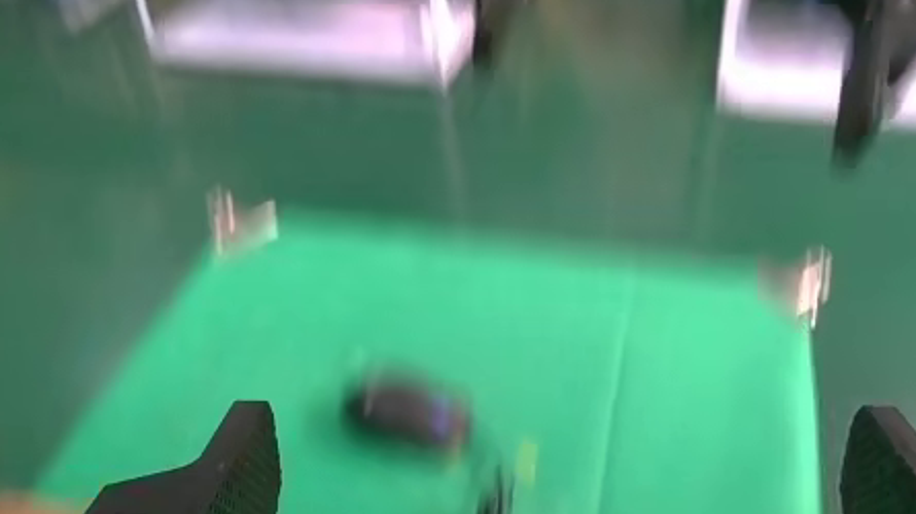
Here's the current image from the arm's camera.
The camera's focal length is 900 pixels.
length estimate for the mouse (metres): 0.092
